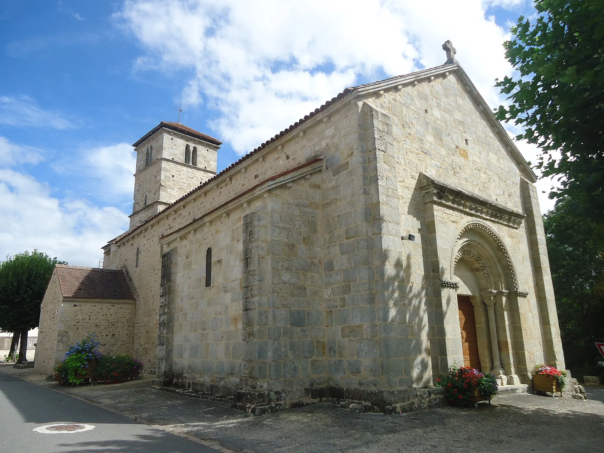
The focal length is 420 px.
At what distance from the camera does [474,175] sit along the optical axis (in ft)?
40.9

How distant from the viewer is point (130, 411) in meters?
9.14

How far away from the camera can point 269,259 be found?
881 centimetres

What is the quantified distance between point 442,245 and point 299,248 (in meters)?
3.40

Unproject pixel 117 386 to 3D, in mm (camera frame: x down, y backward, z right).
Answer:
(5145, -13469, -5912)

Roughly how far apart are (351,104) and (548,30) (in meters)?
4.05

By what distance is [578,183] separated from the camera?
7.27 meters

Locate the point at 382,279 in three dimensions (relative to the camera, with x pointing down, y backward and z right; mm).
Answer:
(1066, -8406, 1616)

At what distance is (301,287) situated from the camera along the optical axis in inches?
362

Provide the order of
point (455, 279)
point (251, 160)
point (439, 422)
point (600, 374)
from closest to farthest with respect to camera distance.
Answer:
point (439, 422) < point (455, 279) < point (251, 160) < point (600, 374)

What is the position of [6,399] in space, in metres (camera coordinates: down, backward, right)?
(4.56, -11.07, -7.80)

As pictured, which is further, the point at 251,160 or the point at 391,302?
the point at 251,160

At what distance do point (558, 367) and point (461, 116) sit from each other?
7.94 metres

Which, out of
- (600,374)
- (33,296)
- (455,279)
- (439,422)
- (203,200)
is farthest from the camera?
(33,296)

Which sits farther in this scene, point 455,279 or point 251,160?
point 251,160

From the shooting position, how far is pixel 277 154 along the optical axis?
476 inches

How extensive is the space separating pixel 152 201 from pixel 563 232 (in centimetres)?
2260

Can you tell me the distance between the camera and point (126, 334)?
19.0m

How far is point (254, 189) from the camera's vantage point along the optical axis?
9383 millimetres

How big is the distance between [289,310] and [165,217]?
1090 cm

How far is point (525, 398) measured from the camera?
33.5ft

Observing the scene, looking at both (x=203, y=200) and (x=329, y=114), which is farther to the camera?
(x=203, y=200)

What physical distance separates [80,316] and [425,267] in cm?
1450
